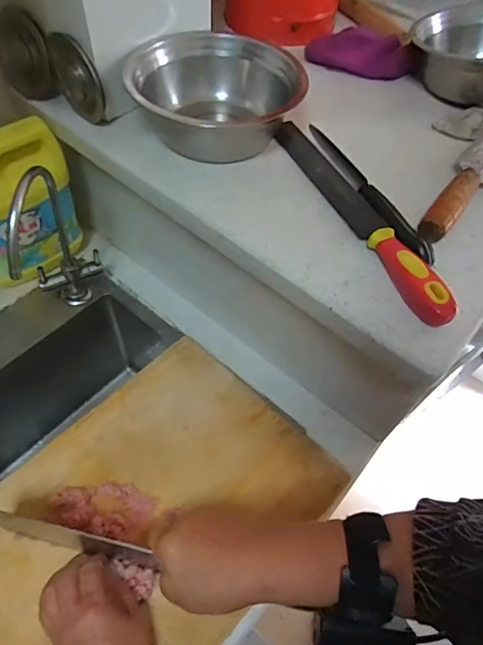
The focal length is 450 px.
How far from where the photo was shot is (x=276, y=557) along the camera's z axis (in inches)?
12.58

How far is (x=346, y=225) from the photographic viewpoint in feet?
1.41

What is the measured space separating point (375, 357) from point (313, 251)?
109 millimetres

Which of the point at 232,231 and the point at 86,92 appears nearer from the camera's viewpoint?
the point at 232,231

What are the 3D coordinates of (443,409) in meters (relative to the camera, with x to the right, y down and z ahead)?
(0.717, 0.310, 1.579)

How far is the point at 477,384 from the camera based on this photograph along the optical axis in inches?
57.83

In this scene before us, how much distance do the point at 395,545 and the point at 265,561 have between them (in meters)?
0.09

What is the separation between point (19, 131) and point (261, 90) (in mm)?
272

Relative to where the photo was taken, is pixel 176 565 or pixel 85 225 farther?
pixel 85 225

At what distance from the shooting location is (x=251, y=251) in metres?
0.41

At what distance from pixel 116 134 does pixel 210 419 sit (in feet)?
1.10

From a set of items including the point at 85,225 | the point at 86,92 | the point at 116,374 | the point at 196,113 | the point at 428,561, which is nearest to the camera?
the point at 428,561

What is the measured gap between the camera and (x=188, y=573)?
33.4cm

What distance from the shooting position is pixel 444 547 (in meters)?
0.28

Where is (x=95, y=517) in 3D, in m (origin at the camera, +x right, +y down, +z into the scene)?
(-0.147, 0.197, 0.450)

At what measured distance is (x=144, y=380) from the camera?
0.56 m

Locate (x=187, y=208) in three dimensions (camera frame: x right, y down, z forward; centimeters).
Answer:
(-5.1, -10.7, 43.1)

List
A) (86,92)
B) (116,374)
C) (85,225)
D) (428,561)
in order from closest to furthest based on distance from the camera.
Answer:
(428,561) < (86,92) < (85,225) < (116,374)

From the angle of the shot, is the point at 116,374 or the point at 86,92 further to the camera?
the point at 116,374

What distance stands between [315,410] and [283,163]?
0.976ft

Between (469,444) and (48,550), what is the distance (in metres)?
1.54

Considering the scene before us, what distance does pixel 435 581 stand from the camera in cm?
28.0

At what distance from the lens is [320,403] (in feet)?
1.87
